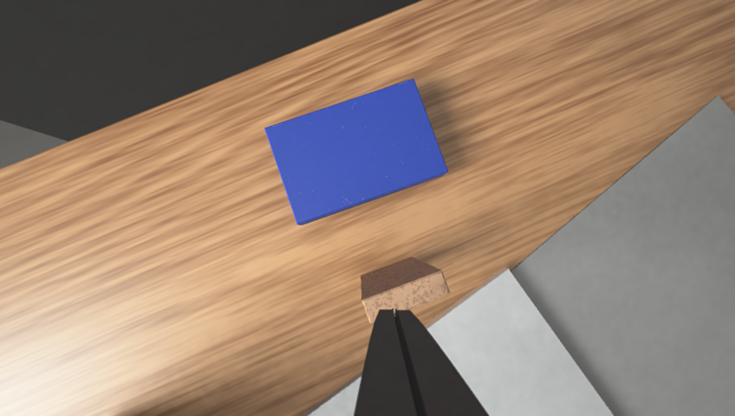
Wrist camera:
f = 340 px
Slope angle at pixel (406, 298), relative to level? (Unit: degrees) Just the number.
0
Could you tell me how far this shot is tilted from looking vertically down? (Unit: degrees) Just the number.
4
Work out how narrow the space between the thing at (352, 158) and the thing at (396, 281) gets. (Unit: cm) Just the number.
4.9
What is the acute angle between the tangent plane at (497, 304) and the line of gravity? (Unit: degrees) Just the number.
90
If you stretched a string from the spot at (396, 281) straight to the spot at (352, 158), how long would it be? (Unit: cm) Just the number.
9.7
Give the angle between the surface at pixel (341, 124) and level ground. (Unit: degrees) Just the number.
0
